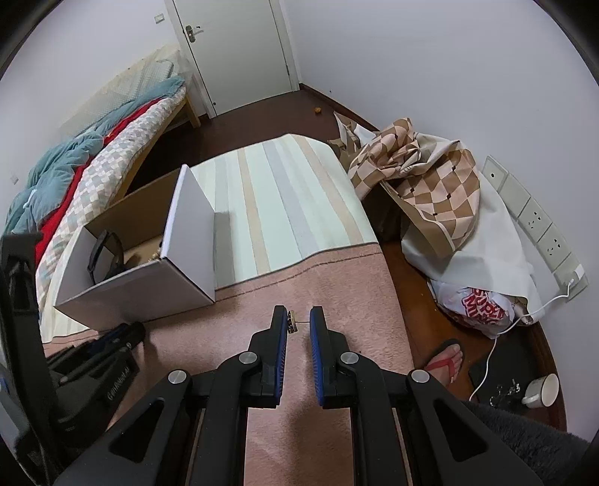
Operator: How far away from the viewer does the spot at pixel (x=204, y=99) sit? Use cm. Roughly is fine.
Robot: 170
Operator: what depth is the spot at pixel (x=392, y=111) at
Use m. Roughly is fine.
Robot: 0.80
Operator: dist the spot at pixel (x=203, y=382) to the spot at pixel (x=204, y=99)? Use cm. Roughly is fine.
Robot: 238
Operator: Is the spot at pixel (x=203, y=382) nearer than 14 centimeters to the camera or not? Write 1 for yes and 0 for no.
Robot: 1
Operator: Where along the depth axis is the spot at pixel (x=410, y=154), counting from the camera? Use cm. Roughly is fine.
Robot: 52
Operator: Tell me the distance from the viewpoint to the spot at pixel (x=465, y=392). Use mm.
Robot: 386
